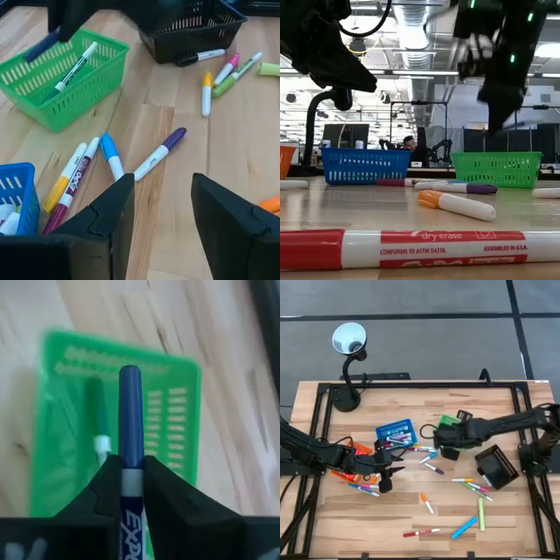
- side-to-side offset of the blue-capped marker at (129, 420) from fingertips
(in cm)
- My estimate is 0.2 centimeters to the left.
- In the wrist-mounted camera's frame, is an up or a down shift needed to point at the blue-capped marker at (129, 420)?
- Nudge it up.
